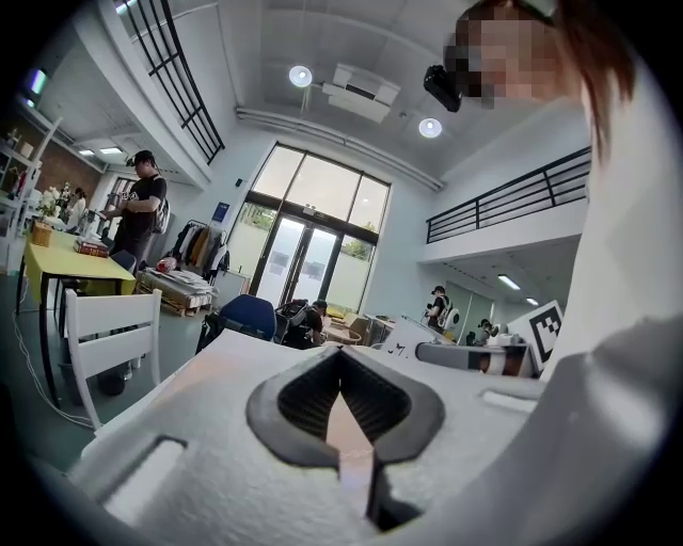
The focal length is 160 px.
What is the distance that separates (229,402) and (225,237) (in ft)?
11.785

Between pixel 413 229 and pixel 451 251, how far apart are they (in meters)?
1.318

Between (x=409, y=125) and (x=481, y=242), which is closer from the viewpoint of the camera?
(x=481, y=242)

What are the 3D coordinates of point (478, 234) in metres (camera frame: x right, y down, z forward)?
(2.701, -0.697, 2.563)

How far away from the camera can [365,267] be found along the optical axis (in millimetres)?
4096

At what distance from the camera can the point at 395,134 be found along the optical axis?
11.928ft

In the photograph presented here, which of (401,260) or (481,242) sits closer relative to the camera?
(481,242)

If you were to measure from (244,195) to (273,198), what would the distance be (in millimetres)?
723

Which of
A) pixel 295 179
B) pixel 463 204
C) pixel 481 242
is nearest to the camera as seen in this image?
pixel 481 242

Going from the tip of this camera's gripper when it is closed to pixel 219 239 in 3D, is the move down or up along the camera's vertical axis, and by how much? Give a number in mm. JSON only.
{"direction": "up", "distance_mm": 672}

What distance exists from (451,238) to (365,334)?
286.0 centimetres

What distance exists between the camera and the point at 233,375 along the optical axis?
0.368m

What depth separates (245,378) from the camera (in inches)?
15.19

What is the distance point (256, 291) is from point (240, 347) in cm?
332.3

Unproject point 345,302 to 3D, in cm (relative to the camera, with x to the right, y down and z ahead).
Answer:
(10.3, 81.3, 391.7)

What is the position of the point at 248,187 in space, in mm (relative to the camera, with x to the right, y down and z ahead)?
(-2278, -2025, 3381)

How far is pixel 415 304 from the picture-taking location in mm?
4042

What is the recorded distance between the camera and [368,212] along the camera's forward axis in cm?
419.8

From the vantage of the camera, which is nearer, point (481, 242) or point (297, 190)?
point (481, 242)

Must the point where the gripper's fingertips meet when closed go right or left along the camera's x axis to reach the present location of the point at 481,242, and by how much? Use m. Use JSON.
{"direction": "right", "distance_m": 2.660}

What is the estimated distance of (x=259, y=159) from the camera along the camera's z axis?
132.94 inches

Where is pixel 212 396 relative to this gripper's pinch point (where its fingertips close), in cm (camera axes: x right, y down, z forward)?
(-31.1, 24.7, 15.0)

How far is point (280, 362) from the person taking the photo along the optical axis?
55.2 cm

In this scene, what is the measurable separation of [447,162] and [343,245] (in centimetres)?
387.2

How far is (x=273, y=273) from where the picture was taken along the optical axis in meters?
3.633

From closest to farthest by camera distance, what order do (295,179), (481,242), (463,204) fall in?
(481,242) → (463,204) → (295,179)

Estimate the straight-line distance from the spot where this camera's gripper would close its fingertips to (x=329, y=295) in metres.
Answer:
3.789
